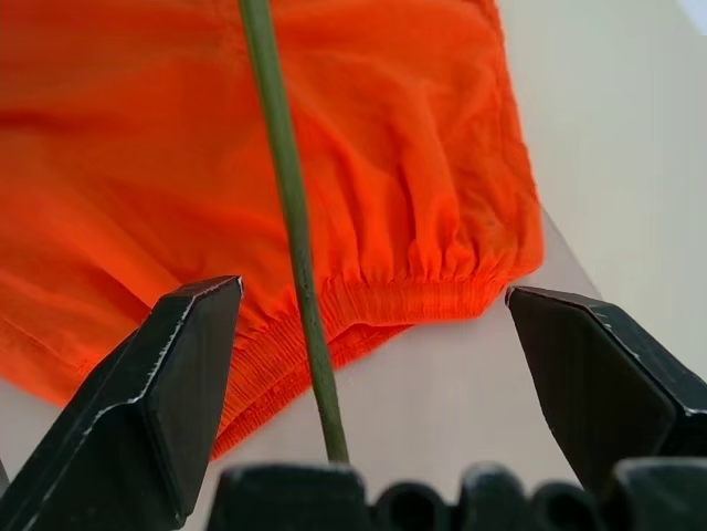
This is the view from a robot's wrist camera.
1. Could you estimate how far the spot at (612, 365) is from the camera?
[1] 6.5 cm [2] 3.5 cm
1
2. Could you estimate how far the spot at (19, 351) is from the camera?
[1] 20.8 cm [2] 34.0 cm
1
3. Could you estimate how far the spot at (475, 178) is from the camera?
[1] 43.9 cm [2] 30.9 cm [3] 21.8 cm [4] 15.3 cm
2
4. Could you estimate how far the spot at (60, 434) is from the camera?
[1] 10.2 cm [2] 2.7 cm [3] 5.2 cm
3
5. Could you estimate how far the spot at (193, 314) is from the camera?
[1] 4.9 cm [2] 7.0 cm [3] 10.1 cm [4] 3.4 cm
2
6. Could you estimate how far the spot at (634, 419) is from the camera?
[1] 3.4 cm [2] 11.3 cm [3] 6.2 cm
3
